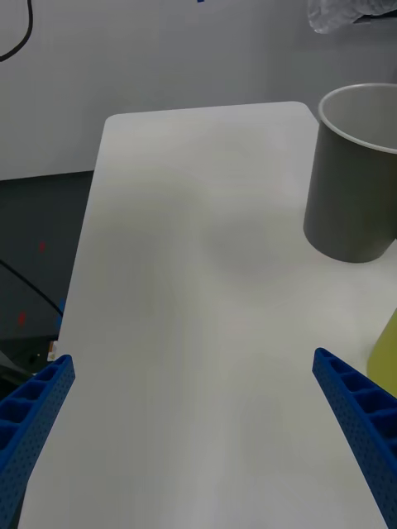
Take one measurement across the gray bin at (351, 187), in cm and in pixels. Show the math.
Real size ≈ 27.9 cm
Edges: (350, 85), (350, 262)
Apparent size = 262 - 85 = 177 px
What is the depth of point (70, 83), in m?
1.52
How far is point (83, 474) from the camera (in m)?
0.35
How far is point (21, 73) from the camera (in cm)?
146.1
